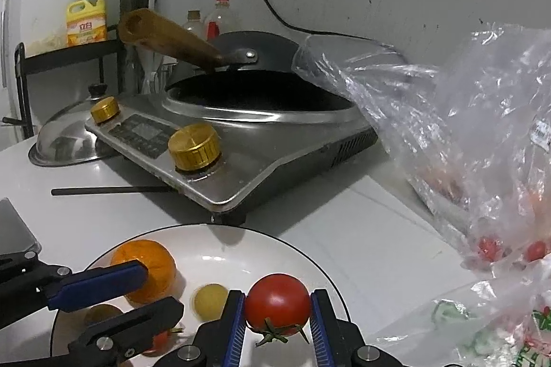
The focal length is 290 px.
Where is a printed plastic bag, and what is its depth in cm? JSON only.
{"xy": [469, 130], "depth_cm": 22.6}
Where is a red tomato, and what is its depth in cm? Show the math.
Pixel: (279, 299)
Edges: (274, 328), (282, 273)
Span in the image = sqrt((282 - 274)**2 + (328 - 273)**2) = 56 px
True span ~ 2.3 cm
Distance = focal length * true span / span in the image = 290 * 2.3 / 56 = 11.9 cm
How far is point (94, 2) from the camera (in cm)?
61.1
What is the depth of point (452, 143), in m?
0.255
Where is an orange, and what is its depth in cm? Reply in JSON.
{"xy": [158, 261], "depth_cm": 16.9}
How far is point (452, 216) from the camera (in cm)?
27.8
